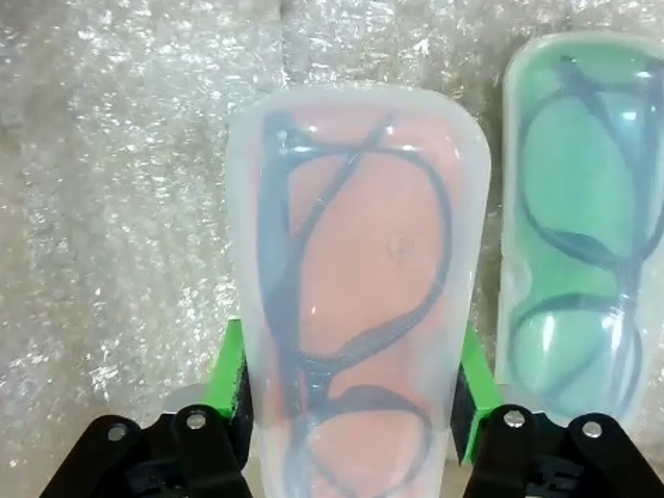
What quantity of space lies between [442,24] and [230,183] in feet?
0.288

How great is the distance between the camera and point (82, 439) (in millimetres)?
95

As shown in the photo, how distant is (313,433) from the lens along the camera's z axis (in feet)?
0.418

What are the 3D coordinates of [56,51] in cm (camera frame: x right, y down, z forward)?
(-10.5, -7.2, 16.2)

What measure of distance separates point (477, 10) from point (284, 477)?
0.151 m

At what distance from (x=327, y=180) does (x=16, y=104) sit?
143 mm

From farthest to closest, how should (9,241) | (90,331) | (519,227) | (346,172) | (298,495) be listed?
(90,331) > (9,241) > (519,227) > (298,495) > (346,172)

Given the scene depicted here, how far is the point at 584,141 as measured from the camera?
14.2 cm

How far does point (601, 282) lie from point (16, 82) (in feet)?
0.747

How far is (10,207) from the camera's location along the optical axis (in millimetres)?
179

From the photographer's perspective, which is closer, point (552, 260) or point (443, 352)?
point (443, 352)

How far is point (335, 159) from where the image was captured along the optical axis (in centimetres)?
10.7

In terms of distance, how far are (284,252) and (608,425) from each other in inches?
3.20

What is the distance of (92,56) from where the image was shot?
0.164m

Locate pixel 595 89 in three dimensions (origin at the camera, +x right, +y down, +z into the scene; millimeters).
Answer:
(80, -48, 134)

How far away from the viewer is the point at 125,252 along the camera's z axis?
0.197 meters

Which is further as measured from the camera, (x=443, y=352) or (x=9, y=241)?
(x=9, y=241)

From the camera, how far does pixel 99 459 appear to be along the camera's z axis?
90 mm

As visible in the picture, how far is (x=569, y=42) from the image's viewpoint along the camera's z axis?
0.132m

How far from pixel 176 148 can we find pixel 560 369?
164 millimetres

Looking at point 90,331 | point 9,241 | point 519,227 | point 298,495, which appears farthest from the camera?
point 90,331

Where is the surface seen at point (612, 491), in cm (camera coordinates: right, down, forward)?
(5.1, 4.6, 7.7)

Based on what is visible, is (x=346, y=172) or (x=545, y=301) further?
(x=545, y=301)
